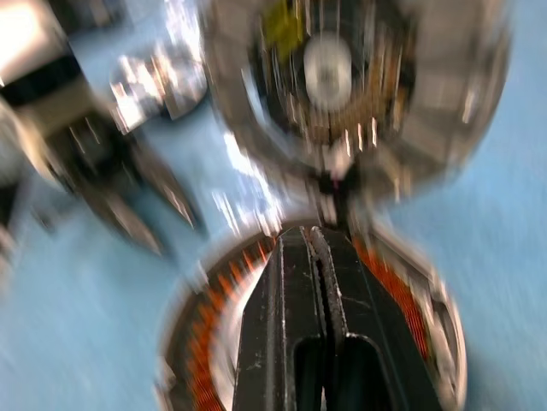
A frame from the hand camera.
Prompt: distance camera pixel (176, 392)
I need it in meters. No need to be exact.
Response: 0.11 meters

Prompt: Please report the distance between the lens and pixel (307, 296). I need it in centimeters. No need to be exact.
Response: 6 centimeters

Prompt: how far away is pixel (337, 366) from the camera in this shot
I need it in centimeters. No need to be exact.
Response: 6 centimeters

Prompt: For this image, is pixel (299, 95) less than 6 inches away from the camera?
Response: Yes

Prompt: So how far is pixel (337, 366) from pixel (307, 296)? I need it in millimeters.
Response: 13 millimeters

